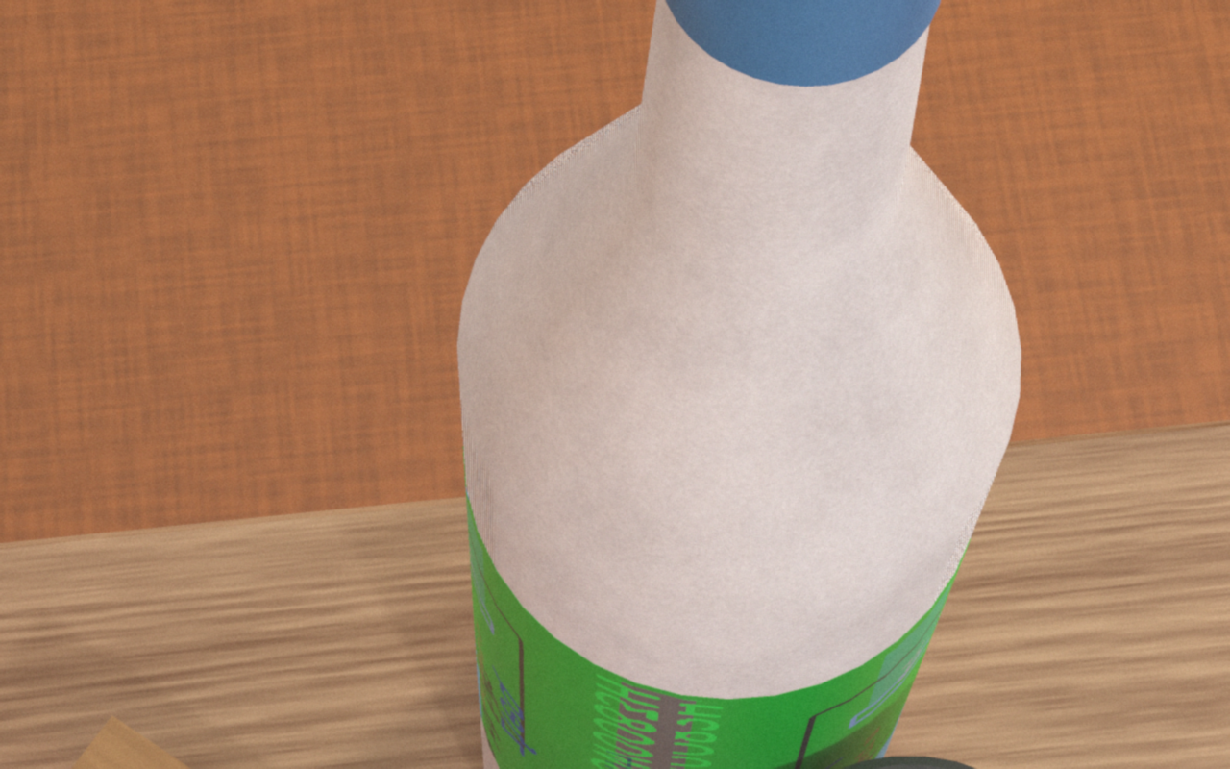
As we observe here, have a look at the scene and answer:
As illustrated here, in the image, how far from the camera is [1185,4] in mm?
1650

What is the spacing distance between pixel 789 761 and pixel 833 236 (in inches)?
5.45

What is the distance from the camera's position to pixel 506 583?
0.409 m

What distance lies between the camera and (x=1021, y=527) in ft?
1.889

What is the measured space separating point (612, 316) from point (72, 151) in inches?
50.77

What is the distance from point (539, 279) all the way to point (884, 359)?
46 millimetres

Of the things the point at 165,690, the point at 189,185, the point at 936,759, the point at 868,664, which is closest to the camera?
the point at 868,664

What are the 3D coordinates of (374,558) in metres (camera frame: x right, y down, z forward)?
(-0.048, 0.034, 0.570)

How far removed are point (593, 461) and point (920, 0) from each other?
0.097 m

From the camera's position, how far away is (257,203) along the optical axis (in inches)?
62.37

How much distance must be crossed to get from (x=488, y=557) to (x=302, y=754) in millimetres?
155

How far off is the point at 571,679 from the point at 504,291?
73 mm

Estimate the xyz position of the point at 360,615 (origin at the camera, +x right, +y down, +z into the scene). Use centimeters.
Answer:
(-5.0, 4.6, 56.5)

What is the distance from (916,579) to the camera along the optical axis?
38.2 cm

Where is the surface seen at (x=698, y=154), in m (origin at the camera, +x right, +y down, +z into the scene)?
(0.009, -0.025, 0.311)

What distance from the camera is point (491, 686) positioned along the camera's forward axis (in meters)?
0.473

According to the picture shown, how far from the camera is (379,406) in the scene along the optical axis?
153.8cm

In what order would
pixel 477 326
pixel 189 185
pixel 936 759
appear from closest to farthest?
pixel 477 326 < pixel 936 759 < pixel 189 185

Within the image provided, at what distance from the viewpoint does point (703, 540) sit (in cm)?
36.1

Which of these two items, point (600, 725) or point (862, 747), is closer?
point (600, 725)

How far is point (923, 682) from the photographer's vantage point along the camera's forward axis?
1.844 feet

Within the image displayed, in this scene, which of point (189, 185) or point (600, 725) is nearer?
point (600, 725)
